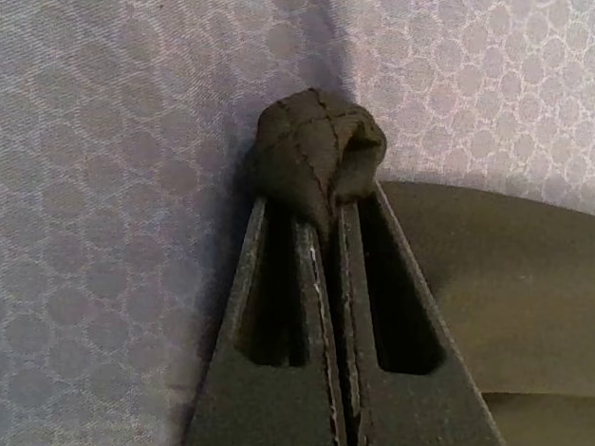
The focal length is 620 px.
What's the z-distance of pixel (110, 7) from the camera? 9.7 centimeters
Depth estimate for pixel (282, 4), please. 11.0 centimeters
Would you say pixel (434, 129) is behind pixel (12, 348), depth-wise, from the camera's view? Yes
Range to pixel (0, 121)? 9.4 centimeters
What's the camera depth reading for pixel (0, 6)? 9.0 centimeters
